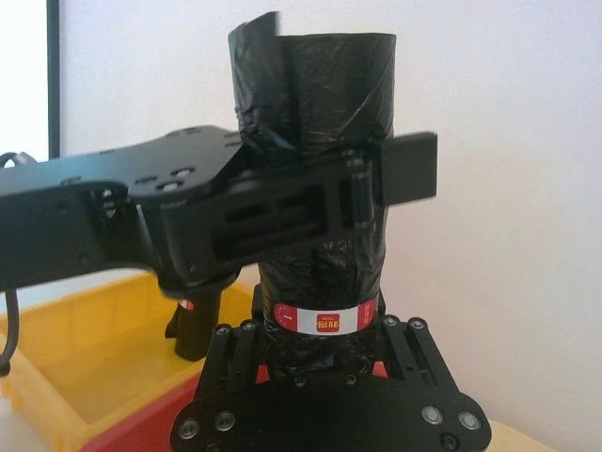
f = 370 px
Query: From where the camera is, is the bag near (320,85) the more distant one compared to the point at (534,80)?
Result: no
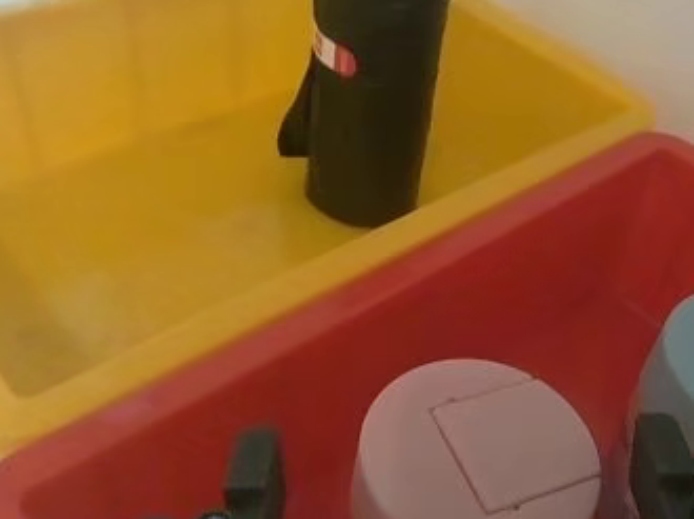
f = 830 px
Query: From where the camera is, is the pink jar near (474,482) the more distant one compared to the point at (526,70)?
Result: no
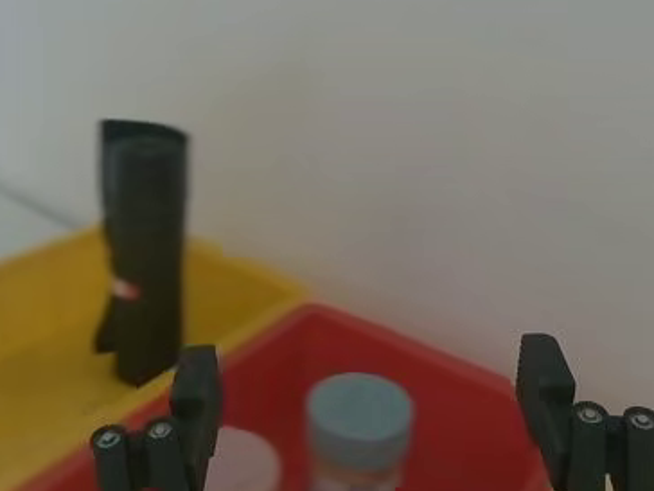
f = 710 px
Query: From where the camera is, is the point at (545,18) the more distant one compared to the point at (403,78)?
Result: no
